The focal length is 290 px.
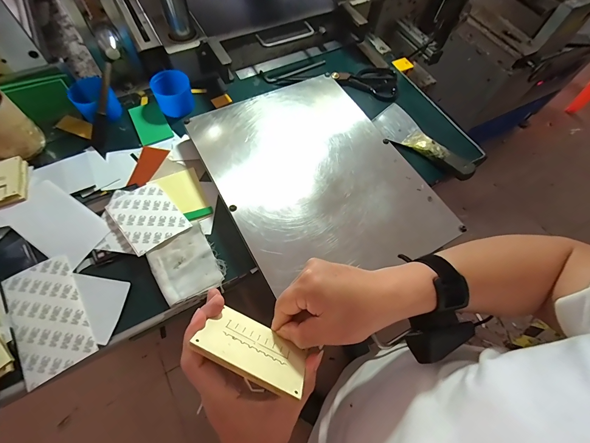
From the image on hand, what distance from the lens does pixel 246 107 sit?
0.499 m

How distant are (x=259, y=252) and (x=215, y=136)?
0.208 meters

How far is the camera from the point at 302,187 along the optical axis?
0.437 m

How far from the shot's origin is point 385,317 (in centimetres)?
26.5

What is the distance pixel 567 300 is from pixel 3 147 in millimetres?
735

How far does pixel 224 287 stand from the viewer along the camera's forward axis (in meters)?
0.399

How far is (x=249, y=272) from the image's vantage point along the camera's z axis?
41.1 cm

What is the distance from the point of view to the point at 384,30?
73.9cm

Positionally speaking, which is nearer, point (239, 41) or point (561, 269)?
point (561, 269)

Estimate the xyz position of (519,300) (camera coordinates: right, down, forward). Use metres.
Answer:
(0.229, 0.080, 0.296)

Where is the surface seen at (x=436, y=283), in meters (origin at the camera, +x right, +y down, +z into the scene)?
(0.133, 0.059, 0.272)

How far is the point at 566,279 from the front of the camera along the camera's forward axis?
281 mm

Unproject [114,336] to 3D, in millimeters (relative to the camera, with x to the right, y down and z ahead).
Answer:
(-225, 144, 361)

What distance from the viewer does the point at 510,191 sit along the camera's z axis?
1.621m

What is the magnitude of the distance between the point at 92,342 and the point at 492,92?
1677 millimetres

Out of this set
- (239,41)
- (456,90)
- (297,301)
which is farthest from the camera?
(456,90)

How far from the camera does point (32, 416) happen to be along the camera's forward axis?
1.027 metres

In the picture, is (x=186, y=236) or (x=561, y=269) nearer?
(x=561, y=269)

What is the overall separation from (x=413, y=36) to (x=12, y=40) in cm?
78.5

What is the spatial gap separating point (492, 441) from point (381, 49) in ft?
2.511

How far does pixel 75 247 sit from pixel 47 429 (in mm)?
1104

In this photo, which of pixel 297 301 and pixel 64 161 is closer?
pixel 297 301

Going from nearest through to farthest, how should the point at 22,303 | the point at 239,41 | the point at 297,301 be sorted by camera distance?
the point at 297,301, the point at 22,303, the point at 239,41
